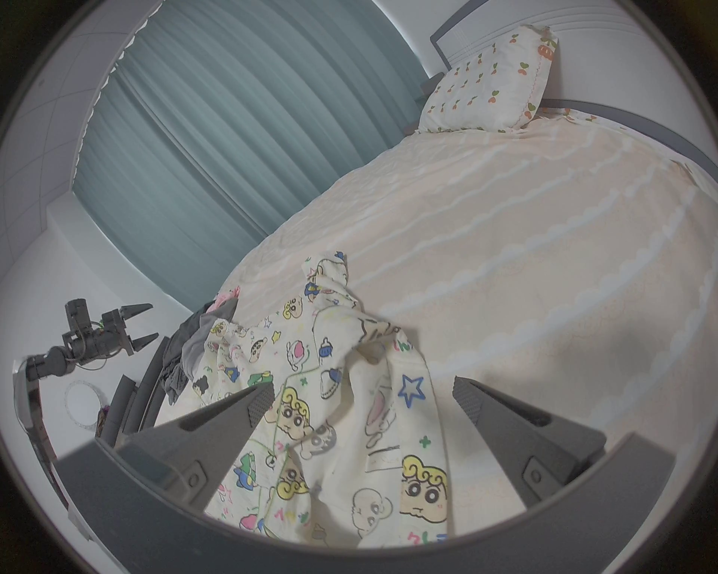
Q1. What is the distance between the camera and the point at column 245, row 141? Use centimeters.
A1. about 102.4 cm

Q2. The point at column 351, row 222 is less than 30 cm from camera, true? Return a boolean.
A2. false

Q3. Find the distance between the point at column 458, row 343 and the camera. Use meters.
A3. about 0.142 m

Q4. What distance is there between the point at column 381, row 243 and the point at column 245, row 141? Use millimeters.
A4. about 1451 mm

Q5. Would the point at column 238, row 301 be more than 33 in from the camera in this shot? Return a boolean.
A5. false

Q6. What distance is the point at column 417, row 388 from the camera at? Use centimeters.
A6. about 13.5 cm

